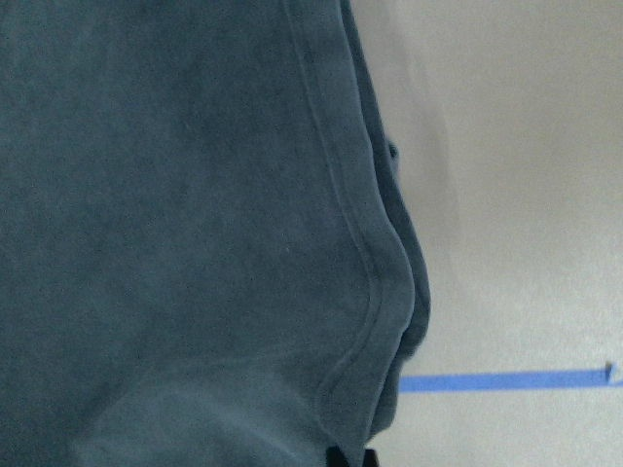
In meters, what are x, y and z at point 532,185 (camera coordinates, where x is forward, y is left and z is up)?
(0.199, -0.097, 0.021)

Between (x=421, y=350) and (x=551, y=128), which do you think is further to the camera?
(x=421, y=350)

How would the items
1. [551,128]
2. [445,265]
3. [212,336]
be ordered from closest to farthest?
[551,128] < [445,265] < [212,336]

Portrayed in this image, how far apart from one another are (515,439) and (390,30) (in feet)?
0.708

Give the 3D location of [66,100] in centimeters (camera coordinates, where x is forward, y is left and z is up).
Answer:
(24.0, 13.1, 7.0)

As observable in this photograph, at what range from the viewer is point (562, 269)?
20.7 cm

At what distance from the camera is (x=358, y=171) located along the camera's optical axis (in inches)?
8.36

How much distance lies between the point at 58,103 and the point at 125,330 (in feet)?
0.430

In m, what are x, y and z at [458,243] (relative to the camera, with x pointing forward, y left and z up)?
(0.214, -0.069, -0.006)

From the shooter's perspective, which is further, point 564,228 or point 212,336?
point 212,336

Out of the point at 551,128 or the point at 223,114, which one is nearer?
the point at 551,128

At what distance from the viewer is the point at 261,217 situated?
23.0cm

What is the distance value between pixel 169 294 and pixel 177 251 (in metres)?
0.026

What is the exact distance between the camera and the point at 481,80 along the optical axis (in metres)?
0.191

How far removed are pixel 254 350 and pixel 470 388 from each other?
0.116 m

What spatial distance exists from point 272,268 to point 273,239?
0.050ft

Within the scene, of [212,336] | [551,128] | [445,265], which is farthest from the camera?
[212,336]

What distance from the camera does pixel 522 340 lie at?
222 millimetres

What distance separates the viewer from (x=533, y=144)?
19.4cm

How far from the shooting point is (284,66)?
213mm

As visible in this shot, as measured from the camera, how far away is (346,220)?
0.218 meters

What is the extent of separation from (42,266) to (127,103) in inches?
4.37

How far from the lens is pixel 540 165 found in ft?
0.643
